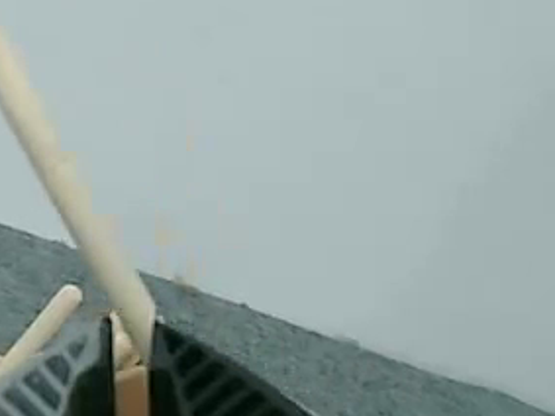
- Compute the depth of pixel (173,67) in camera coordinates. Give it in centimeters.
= 55.0
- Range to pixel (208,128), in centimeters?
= 57.1
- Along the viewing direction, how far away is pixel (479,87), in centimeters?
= 56.5
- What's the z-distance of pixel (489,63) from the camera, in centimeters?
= 55.7
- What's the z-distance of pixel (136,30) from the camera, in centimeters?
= 53.7
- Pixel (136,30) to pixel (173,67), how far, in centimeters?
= 3.3
